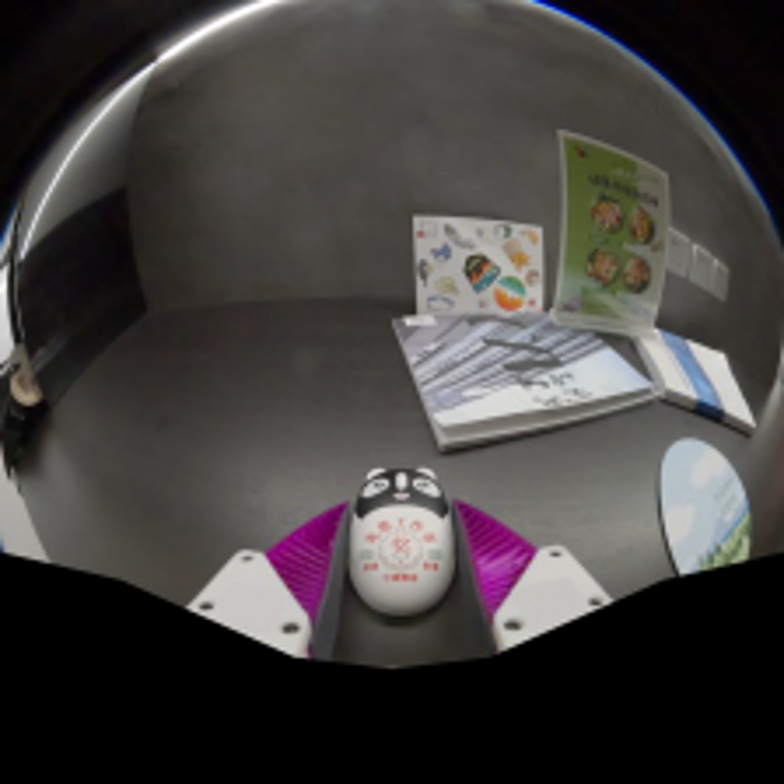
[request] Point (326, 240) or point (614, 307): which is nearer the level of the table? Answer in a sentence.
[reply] Of point (326, 240) and point (614, 307), point (614, 307) is lower.
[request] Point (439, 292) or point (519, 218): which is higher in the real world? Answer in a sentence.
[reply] The one that's higher is point (519, 218).
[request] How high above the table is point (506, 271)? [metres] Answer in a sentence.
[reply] Relative to the table, the height of point (506, 271) is 0.07 meters.
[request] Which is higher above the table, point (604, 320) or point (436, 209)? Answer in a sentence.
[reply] Of point (604, 320) and point (436, 209), point (436, 209) is higher.
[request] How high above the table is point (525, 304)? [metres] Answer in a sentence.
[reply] Relative to the table, the height of point (525, 304) is 0.02 meters.
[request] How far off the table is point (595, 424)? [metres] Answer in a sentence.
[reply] Relative to the table, the height of point (595, 424) is 0.00 meters.
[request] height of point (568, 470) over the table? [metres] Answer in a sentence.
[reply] Relative to the table, the height of point (568, 470) is 0.00 meters.
